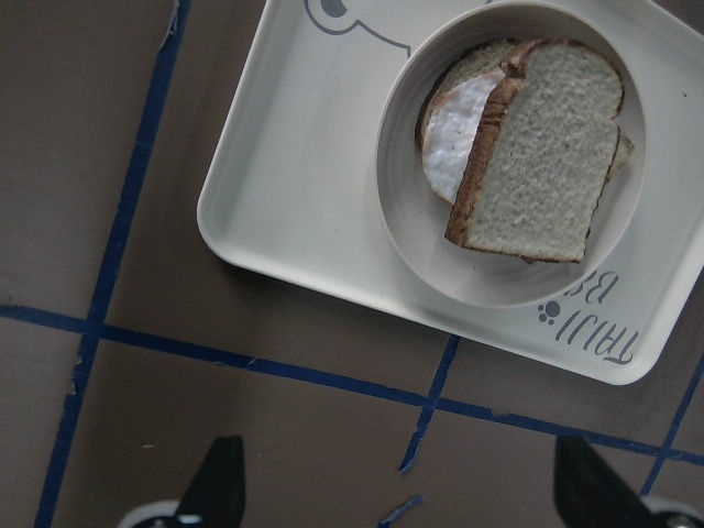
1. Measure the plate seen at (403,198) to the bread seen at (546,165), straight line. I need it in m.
0.100
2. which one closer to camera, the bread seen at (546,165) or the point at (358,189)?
bread seen at (546,165)
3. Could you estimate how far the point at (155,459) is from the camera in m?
0.400
